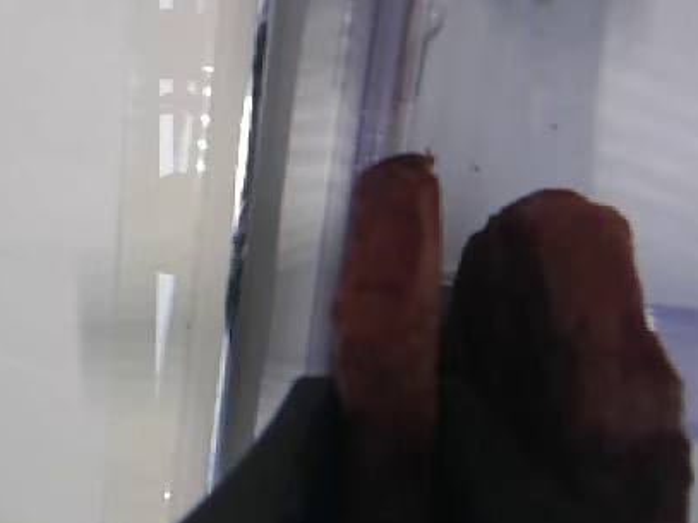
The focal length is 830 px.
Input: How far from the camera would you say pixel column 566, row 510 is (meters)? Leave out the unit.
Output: 0.082
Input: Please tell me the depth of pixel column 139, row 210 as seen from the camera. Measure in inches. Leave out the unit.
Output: 7.2
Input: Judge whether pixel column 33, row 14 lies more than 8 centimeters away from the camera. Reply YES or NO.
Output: YES
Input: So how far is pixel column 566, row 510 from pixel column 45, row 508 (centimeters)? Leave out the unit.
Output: 15.0
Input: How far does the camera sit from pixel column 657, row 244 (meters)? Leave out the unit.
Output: 0.200
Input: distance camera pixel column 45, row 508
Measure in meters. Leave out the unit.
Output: 0.197
